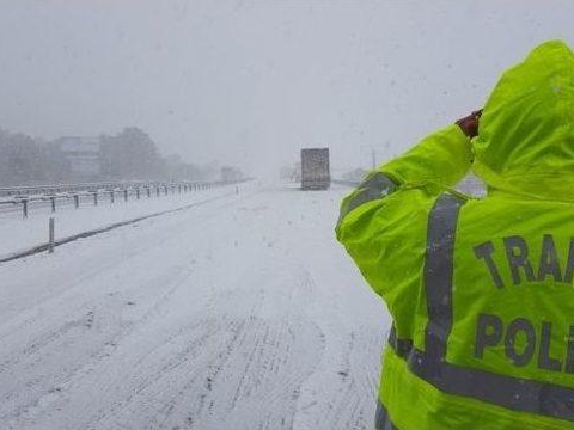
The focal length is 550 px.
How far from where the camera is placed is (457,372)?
5.93 ft

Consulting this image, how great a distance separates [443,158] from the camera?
2217mm

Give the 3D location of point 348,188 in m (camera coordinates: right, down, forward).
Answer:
(5.79, -2.52, 51.32)

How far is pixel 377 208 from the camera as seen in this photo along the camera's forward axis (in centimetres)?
202

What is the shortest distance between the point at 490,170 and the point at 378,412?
1085 mm

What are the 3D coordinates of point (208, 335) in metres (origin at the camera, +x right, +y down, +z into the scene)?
(-0.96, 1.48, 6.82)

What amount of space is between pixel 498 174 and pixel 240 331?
17.9 feet

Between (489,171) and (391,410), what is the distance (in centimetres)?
96

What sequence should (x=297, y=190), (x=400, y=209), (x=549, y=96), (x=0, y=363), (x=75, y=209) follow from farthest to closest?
(x=297, y=190) → (x=75, y=209) → (x=0, y=363) → (x=400, y=209) → (x=549, y=96)

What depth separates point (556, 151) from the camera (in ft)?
5.52

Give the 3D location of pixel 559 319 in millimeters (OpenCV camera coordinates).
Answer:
(844, 324, 1669)

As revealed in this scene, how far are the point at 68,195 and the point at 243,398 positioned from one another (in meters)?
27.0

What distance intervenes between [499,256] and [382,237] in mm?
403

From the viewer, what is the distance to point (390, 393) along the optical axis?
6.88 feet

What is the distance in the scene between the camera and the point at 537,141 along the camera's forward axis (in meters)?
1.71

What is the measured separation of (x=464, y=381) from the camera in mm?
1788

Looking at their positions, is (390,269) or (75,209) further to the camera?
(75,209)

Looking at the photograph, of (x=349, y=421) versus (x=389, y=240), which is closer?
(x=389, y=240)

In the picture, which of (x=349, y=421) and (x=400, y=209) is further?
(x=349, y=421)

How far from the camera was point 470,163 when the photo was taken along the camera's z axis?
2.27 m

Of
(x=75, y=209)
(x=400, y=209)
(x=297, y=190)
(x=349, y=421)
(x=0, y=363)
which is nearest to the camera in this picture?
(x=400, y=209)

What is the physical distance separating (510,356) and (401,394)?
17.9 inches

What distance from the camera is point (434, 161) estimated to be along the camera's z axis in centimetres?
221
